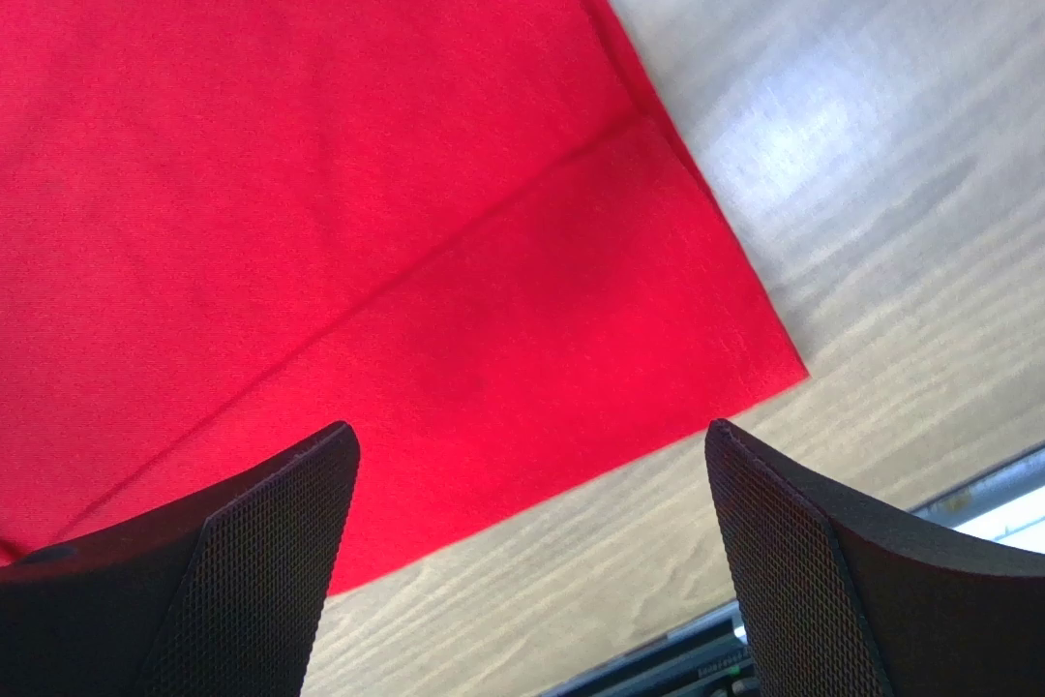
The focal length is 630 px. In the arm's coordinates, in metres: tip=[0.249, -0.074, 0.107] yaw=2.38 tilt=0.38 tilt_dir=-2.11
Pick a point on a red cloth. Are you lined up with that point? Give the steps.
Red cloth: at (311, 214)
Going straight down, the gripper lands at: (561, 284)
Offset right in the picture ≈ -0.092 m
Offset up in the picture ≈ 0.026 m
Picture right, in the arm's axes = (cos(yaw), sin(yaw)) = (cos(2.38), sin(2.38)) = (-0.724, 0.690)
Picture up, in the arm's axes = (-sin(yaw), cos(yaw)) = (-0.690, -0.724)
Move = offset right × picture right + offset up × picture up = -0.092 × (-0.724, 0.690) + 0.026 × (-0.690, -0.724) = (0.049, -0.082) m
Goal = tip + move = (0.249, -0.074) + (0.049, -0.082) = (0.298, -0.156) m
Distance to move = √(0.049² + (-0.082)²) = 0.096 m
Lined up (within 0.02 m)? 0.096 ≥ 0.02, so no
